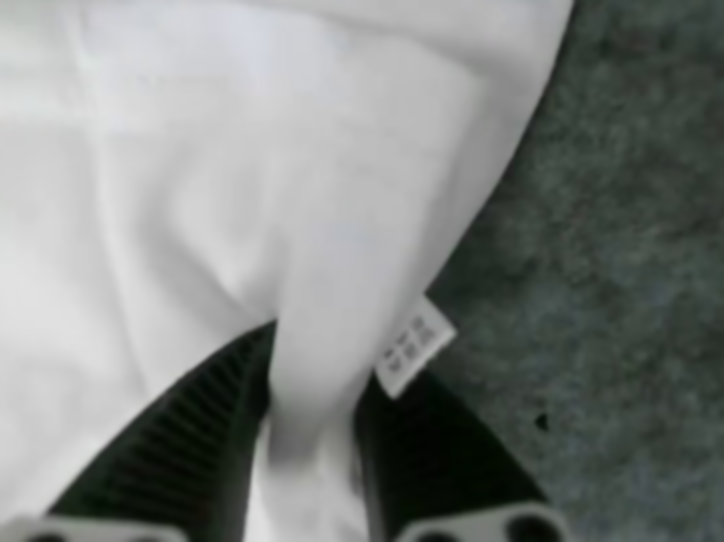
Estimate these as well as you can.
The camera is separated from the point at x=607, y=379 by 11.9 centimeters.
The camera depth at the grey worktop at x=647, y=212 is 10.2 centimeters.
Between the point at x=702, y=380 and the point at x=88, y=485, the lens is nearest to the point at x=88, y=485.
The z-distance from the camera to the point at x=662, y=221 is 10.2 centimeters.
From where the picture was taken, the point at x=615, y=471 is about 13.0 centimeters away.
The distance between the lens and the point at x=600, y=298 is 11.0 centimeters.
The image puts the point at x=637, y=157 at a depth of 9.7 centimeters.
